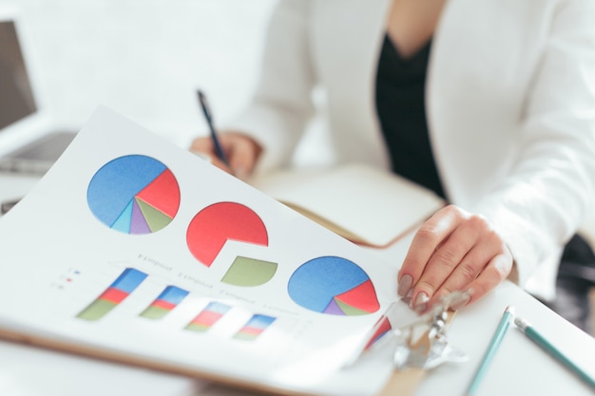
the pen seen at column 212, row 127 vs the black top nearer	the pen
